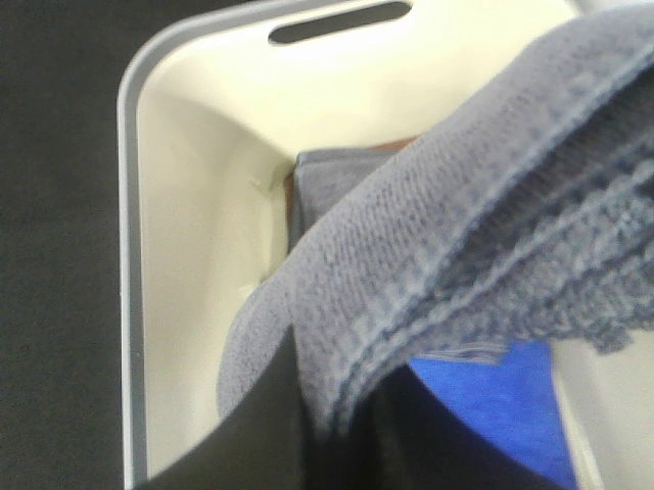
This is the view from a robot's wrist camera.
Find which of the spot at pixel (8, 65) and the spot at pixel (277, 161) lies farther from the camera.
The spot at pixel (8, 65)

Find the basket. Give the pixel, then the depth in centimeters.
(175, 225), 31.6 cm

